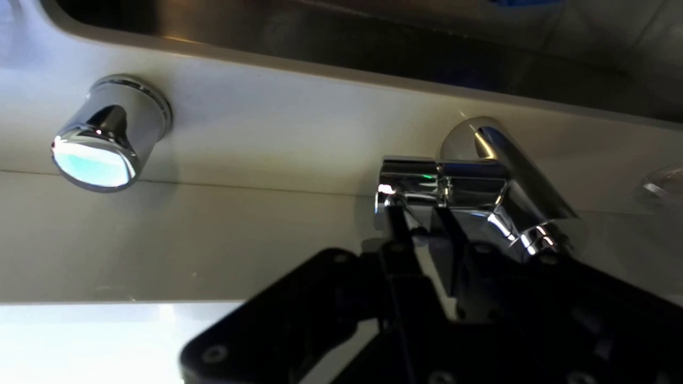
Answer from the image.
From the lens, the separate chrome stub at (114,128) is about 19.9 cm away.
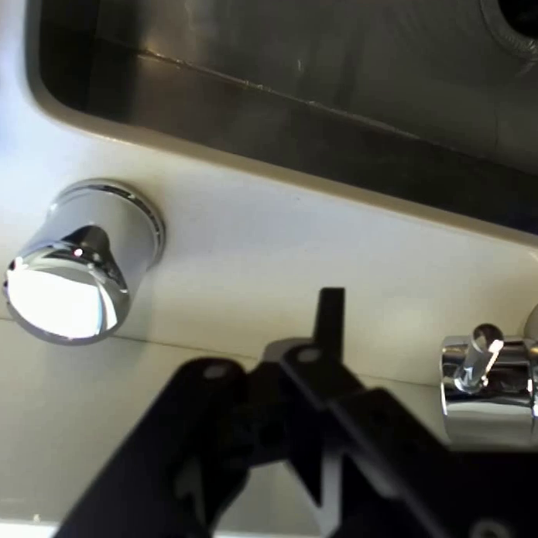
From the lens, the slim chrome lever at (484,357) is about 22.7 cm away.
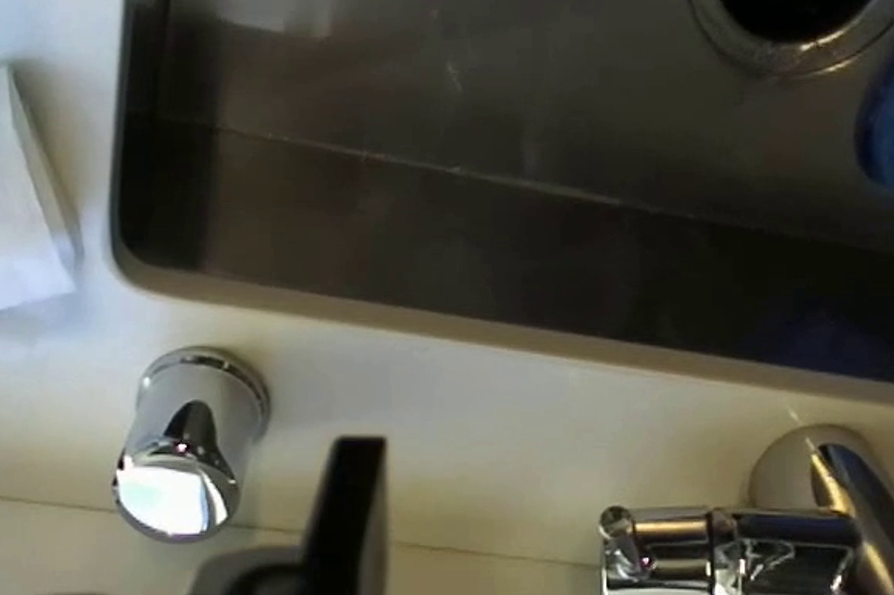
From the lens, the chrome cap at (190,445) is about 36.5 cm away.
